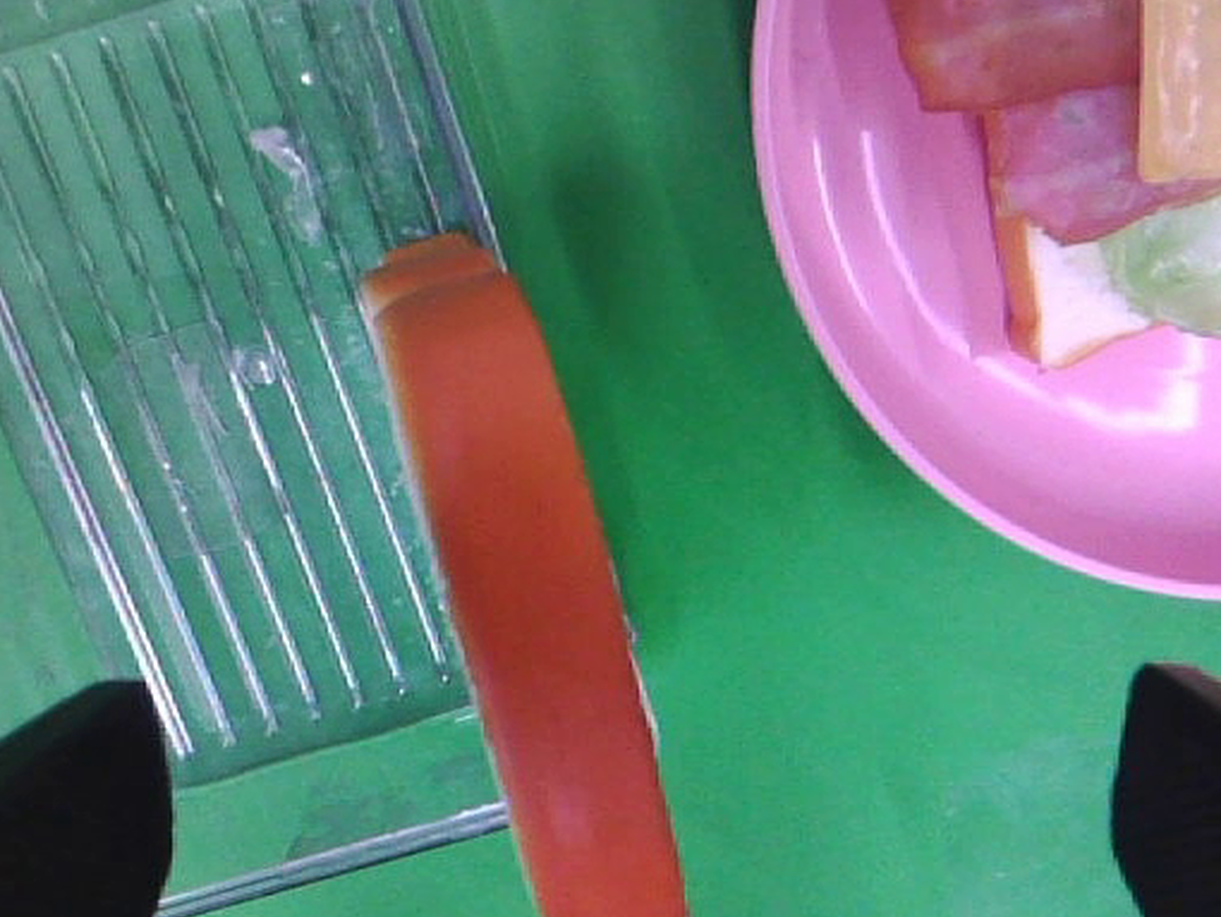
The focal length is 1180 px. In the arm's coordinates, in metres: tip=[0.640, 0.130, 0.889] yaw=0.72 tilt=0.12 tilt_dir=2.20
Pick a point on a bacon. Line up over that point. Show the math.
Bacon: pixel (1059, 152)
Where the gripper would land: (635, 661)
Gap right in the picture ≈ 0.084 m
Gap up in the picture ≈ 0.061 m
Picture right, in the arm's axes = (cos(yaw), sin(yaw)) = (cos(0.72), sin(0.72)) = (0.752, 0.659)
Picture up, in the arm's axes = (-sin(yaw), cos(yaw)) = (-0.659, 0.752)
Move = gap right × picture right + gap up × picture up = 0.084 × (0.752, 0.659) + 0.061 × (-0.659, 0.752) = (0.023, 0.101) m
New position = tip + move = (0.640, 0.130) + (0.023, 0.101) = (0.663, 0.231) m
Length of the move = √(0.023² + 0.101²) = 0.104 m
Lined up already (within 0.02 m)? 0.104 ≥ 0.02, so no
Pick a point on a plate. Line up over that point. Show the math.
Plate: pixel (1176, 463)
Where the gripper would land: (635, 661)
Gap right in the picture ≈ 0.123 m
Gap up in the picture ≈ -0.005 m (measured in the arm's xy plane; from this camera angle, the point appears above the landing spot)
Picture right, in the arm's axes = (cos(yaw), sin(yaw)) = (cos(0.72), sin(0.72)) = (0.752, 0.659)
Picture up, in the arm's axes = (-sin(yaw), cos(yaw)) = (-0.659, 0.752)
Move = gap right × picture right + gap up × picture up = 0.123 × (0.752, 0.659) + (-0.005) × (-0.659, 0.752) = (0.096, 0.077) m
New position = tip + move = (0.640, 0.130) + (0.096, 0.077) = (0.736, 0.207) m
Length of the move = √(0.096² + 0.077²) = 0.123 m
Lined up already (within 0.02 m)? 0.123 ≥ 0.02, so no
